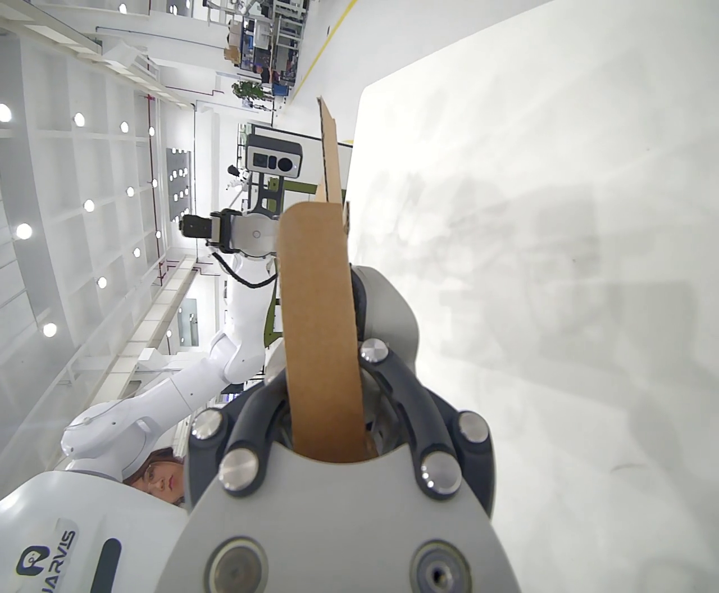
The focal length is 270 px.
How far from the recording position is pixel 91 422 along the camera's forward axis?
0.44m

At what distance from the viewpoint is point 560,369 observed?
7.71 inches

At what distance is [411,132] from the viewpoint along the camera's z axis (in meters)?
0.40

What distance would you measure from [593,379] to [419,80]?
41.4 cm

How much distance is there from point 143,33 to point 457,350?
6.75 m

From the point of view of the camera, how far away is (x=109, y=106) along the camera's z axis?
15.244ft

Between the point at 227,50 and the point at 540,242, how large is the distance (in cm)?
619.3

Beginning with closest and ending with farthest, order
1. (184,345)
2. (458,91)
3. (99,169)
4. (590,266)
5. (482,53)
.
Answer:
(590,266)
(482,53)
(458,91)
(99,169)
(184,345)

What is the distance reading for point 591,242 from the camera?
0.582 feet

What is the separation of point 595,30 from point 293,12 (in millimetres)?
5557

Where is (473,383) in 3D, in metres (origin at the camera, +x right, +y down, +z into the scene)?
(0.127, 0.110, 0.281)

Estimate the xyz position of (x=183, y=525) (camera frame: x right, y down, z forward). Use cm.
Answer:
(-25.3, 36.1, 35.8)

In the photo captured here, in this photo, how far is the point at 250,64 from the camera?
4.53m

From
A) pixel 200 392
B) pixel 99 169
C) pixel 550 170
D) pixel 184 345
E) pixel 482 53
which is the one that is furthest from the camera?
pixel 184 345

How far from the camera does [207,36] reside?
4326 millimetres

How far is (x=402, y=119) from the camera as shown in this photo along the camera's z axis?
1.373 ft

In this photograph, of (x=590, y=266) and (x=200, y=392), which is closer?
(x=590, y=266)

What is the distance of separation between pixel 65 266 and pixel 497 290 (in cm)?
604.8

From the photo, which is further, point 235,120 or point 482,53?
point 235,120

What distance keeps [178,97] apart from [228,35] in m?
2.19

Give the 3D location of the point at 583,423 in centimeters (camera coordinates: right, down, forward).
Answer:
(16.4, 10.2, 17.8)

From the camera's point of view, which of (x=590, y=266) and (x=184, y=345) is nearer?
(x=590, y=266)

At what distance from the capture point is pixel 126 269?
537.6cm
